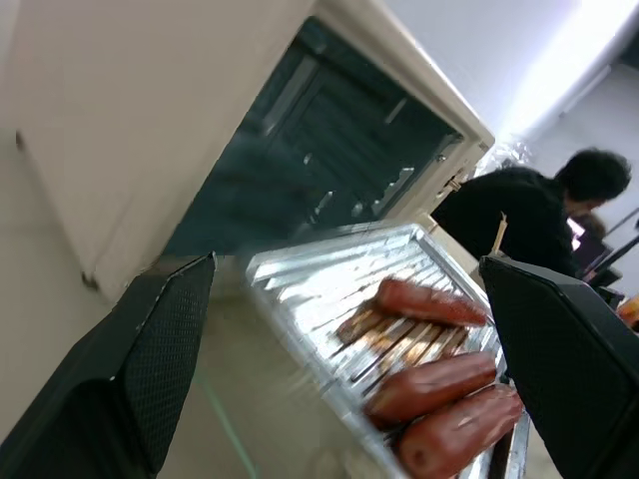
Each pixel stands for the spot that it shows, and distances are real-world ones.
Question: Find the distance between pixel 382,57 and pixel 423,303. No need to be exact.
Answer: Close to 18 cm.

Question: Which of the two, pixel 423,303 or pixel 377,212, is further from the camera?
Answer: Pixel 377,212 sits farther back.

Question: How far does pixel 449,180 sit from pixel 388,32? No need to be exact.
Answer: The distance is about 24 cm.

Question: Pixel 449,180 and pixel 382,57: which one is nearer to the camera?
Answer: Pixel 382,57, it seems.

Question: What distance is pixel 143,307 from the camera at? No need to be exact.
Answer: It's about 7 cm away.

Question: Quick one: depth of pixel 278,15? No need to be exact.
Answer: About 14 cm.

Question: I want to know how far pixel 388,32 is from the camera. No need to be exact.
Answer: It's roughly 19 cm from the lens.

